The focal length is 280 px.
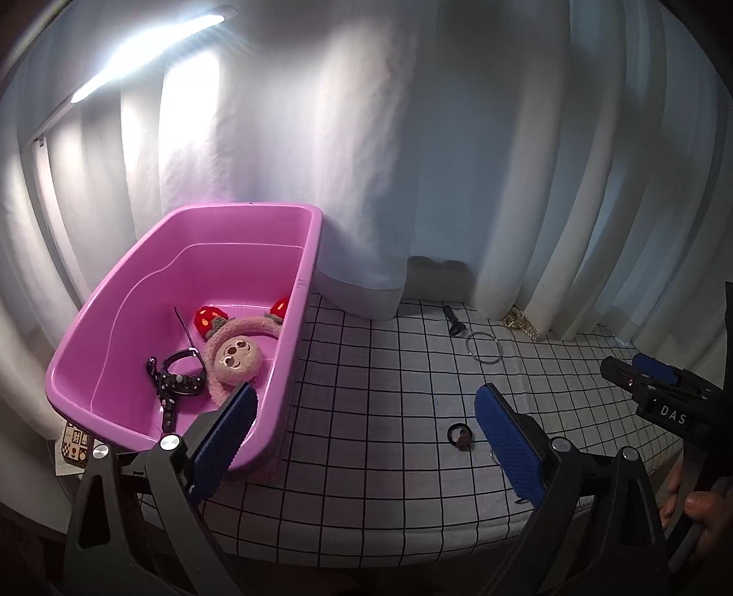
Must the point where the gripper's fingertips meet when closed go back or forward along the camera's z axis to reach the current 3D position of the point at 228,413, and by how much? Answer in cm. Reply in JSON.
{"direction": "back", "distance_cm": 4.6}

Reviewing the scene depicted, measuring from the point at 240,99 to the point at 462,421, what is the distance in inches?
21.38

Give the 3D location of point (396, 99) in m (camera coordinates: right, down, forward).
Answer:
(0.033, -0.229, 0.247)

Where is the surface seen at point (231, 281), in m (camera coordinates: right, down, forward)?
(-0.230, -0.043, 0.435)

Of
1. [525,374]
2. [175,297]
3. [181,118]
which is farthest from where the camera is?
[525,374]

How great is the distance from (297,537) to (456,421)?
0.843ft

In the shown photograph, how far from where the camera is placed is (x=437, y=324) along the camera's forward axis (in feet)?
1.620

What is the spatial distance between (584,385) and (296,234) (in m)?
0.592

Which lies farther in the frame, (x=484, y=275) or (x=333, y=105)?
(x=484, y=275)

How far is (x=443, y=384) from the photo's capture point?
40.1 centimetres

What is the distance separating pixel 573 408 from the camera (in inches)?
14.84

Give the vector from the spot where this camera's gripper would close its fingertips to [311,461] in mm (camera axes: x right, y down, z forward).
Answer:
(-66, 151, 166)

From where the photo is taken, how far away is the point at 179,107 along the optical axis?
0.803 feet

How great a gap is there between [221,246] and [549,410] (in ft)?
1.964

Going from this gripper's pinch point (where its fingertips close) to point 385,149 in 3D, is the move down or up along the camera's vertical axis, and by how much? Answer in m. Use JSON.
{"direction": "up", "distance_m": 0.218}

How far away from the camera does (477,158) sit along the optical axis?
1.202 ft

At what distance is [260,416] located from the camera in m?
0.151

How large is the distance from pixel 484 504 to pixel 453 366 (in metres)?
0.222

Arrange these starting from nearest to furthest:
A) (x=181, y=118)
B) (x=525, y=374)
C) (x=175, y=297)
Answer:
(x=181, y=118) → (x=175, y=297) → (x=525, y=374)

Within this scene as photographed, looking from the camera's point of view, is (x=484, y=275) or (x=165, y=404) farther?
(x=484, y=275)

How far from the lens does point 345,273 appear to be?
0.435 m

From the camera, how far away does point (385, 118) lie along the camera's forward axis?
264mm

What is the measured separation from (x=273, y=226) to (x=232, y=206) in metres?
0.072

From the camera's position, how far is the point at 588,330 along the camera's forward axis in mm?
518

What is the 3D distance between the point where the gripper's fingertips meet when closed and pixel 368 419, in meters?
0.247

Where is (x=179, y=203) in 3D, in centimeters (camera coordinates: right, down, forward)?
(-29.2, -16.1, 34.6)

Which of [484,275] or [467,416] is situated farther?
[484,275]
